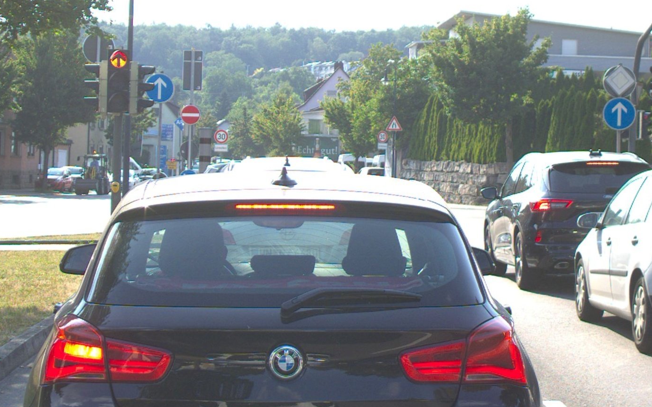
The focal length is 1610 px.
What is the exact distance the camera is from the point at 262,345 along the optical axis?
16.0ft

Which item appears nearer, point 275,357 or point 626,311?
point 275,357

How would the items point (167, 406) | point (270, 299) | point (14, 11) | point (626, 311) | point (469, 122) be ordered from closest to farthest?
point (167, 406) < point (270, 299) < point (626, 311) < point (14, 11) < point (469, 122)

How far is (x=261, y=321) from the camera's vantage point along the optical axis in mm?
4946

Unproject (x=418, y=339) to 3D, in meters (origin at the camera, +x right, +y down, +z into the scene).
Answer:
(0.28, 0.41, 4.90)

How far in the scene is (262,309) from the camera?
5.00m

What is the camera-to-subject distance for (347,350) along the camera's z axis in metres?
4.86

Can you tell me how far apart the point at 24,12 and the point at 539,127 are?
49400mm

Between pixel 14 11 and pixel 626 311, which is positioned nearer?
pixel 626 311

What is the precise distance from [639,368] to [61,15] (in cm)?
778

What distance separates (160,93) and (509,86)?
31341 millimetres

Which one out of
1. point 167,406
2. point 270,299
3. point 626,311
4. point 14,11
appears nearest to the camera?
point 167,406

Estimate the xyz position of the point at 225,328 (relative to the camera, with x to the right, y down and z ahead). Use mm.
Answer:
(-306, 381, 4951)

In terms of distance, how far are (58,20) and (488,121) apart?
4616 centimetres

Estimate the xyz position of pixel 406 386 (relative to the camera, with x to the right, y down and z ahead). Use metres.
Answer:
(0.24, 0.55, 4.90)

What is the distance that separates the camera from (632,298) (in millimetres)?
13490

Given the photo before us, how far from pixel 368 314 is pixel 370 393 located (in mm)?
242

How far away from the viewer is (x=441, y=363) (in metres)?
4.95

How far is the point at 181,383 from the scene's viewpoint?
493 cm

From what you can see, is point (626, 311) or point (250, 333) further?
point (626, 311)

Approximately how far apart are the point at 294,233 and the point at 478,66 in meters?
56.8

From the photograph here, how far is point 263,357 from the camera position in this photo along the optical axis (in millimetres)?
4881

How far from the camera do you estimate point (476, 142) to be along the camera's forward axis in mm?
71873
